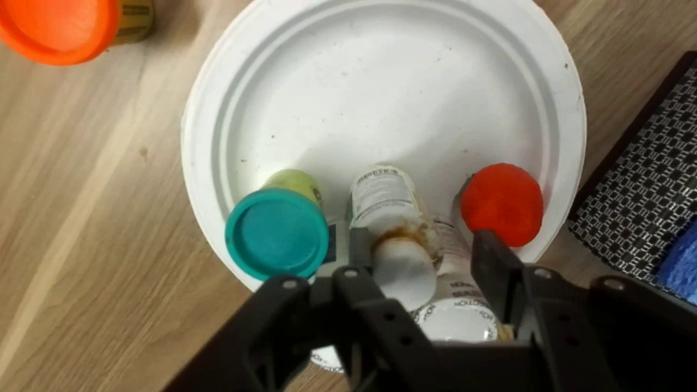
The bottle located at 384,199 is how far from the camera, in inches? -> I'd estimate 7.4 in.
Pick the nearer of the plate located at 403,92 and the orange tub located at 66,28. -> The nearer one is the orange tub.
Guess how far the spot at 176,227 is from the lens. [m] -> Somewhere near 0.253 m.
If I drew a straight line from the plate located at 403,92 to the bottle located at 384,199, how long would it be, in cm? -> Just about 6.8 cm.
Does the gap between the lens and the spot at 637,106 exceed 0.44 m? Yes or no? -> no
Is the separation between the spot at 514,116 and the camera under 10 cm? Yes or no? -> no
